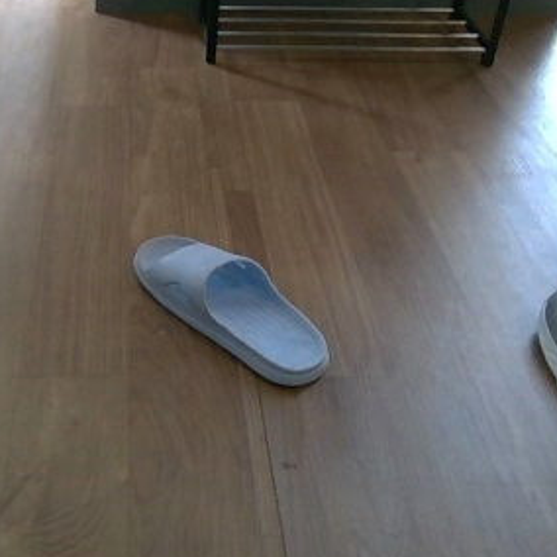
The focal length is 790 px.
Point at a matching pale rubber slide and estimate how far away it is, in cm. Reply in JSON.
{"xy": [222, 293], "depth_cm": 79.0}
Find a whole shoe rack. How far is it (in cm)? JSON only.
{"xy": [446, 28], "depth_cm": 147.7}
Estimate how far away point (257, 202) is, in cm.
97.5
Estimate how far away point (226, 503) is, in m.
0.64
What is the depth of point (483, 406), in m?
0.72
